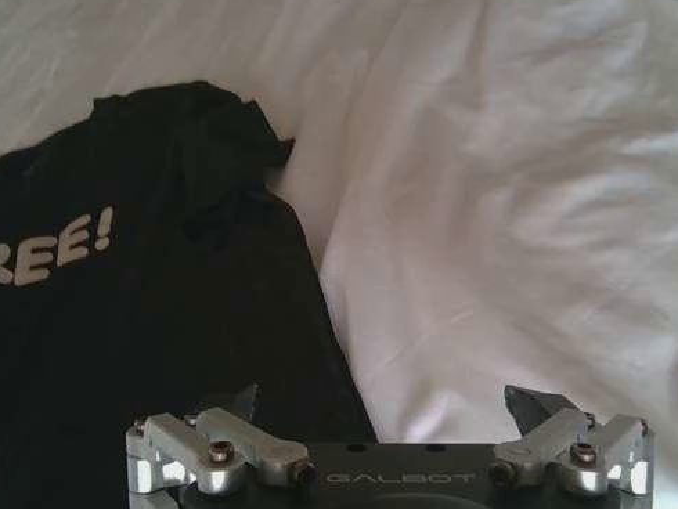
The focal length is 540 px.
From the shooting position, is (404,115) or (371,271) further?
(404,115)

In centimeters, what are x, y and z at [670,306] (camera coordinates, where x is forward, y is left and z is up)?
(27.4, -17.2, -2.7)

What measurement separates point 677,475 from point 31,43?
98.7 cm

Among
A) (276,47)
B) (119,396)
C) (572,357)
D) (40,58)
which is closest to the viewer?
(572,357)

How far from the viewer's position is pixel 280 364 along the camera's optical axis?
33.1 cm

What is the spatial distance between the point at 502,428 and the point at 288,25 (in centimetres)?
54.9

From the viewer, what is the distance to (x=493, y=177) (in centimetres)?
36.1

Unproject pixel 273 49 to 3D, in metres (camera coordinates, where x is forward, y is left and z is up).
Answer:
(0.636, 0.075, 0.238)

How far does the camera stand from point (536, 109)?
386 millimetres

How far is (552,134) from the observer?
0.368m

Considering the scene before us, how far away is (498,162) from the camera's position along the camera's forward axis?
368 mm

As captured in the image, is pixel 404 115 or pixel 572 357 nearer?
pixel 572 357

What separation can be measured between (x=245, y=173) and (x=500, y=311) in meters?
0.265

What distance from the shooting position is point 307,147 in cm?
48.2

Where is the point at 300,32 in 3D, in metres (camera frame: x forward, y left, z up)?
(0.636, 0.044, 0.257)

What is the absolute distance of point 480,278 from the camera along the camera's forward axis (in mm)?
315

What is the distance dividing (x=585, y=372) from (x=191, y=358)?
0.797 feet

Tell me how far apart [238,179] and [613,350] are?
1.053 feet

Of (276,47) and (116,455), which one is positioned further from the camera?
(276,47)

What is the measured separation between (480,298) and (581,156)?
0.409ft

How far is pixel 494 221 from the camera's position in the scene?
1.111 feet

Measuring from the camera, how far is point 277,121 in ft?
1.761

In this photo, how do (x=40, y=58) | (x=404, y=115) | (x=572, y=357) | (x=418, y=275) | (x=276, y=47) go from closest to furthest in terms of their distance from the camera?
(x=572, y=357) → (x=418, y=275) → (x=404, y=115) → (x=276, y=47) → (x=40, y=58)
